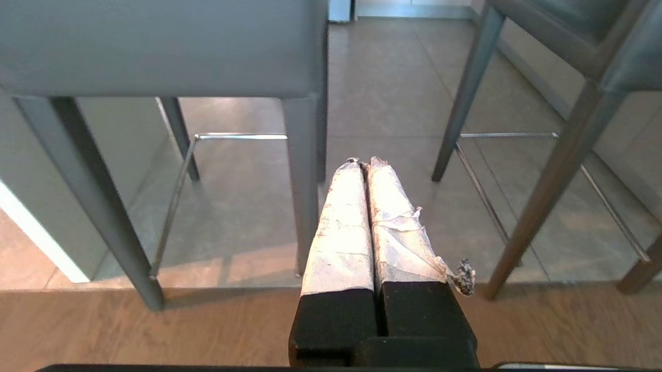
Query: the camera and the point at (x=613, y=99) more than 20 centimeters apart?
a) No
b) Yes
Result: b
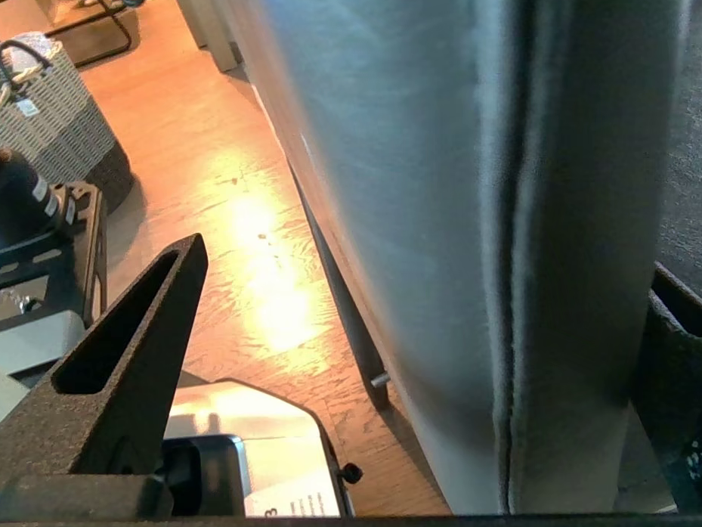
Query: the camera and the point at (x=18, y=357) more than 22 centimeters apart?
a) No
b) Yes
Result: b
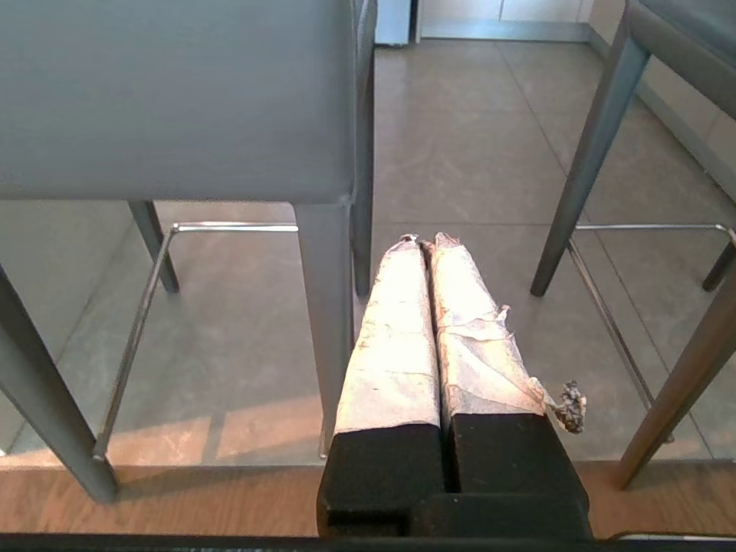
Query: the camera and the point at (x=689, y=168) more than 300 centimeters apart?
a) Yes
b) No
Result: b
